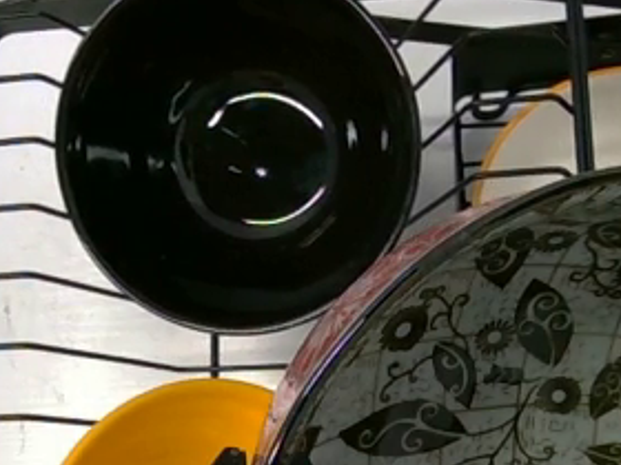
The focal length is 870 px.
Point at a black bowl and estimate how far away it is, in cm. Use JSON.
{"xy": [238, 116], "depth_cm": 29.9}
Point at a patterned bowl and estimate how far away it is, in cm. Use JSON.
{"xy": [533, 412], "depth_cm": 18.0}
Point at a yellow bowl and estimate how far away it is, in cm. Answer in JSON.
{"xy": [143, 457], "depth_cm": 24.9}
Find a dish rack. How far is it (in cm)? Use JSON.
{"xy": [497, 21], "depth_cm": 32.5}
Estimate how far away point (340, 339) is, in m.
0.12
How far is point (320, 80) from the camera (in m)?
0.29
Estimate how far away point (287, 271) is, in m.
0.29
